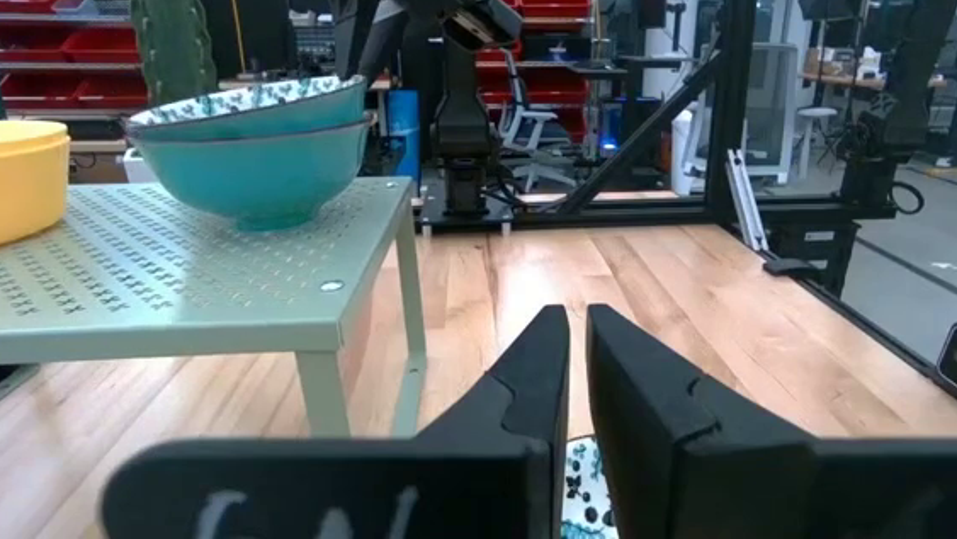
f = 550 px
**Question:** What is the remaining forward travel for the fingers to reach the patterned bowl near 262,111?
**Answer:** 15.3 centimeters

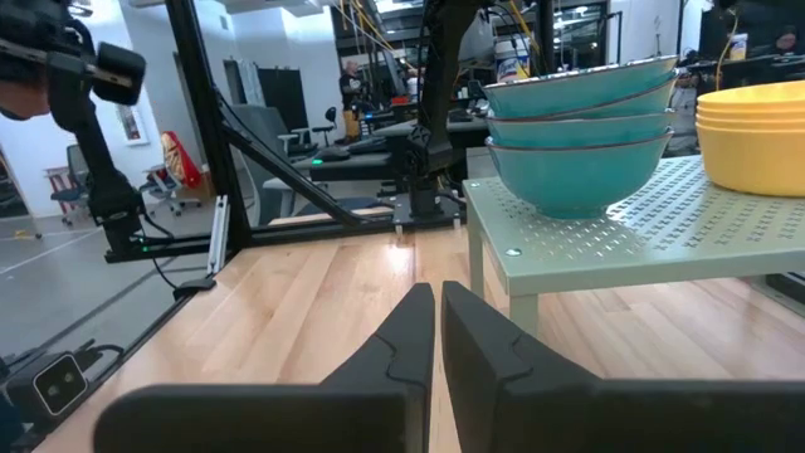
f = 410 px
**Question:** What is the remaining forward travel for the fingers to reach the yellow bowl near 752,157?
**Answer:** 17.3 centimeters

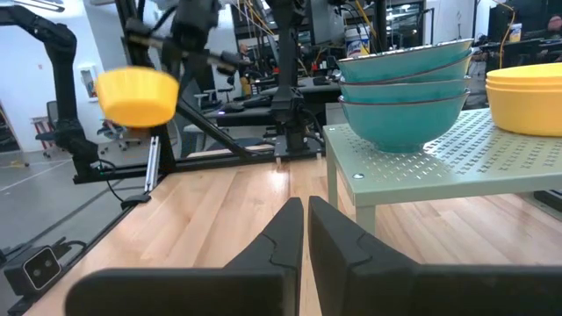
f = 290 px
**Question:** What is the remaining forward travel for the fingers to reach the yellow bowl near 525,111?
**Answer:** 17.3 centimeters

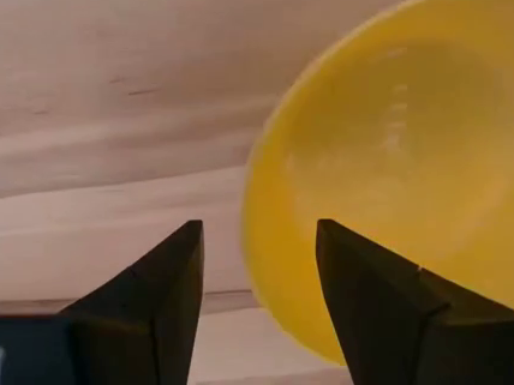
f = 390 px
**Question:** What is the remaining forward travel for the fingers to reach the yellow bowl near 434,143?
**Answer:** 4.2 centimeters

